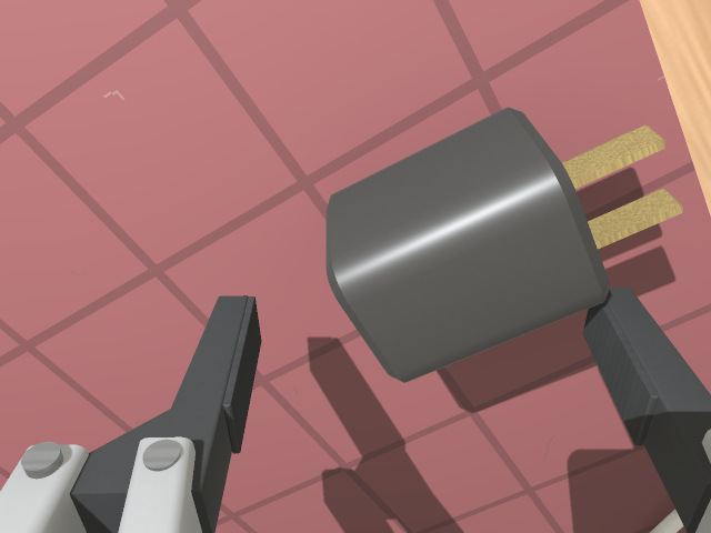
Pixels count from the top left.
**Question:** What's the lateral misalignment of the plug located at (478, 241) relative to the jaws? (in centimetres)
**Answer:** The side-to-side move that centers the gripper on the plug located at (478, 241) is 0.6 cm to the right.

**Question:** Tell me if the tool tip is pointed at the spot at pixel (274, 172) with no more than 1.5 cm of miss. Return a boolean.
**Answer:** false

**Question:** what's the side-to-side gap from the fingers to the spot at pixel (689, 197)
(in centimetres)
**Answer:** The left-right offset of the spot at pixel (689, 197) with respect to the end effector is 5.6 cm to the right.

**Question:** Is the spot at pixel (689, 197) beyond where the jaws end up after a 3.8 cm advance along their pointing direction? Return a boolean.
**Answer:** false

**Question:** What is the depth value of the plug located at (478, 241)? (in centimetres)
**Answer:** From where the picture was taken, the plug located at (478, 241) is about 9.3 cm away.

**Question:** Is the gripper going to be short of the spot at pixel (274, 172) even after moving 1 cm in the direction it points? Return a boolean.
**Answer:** true

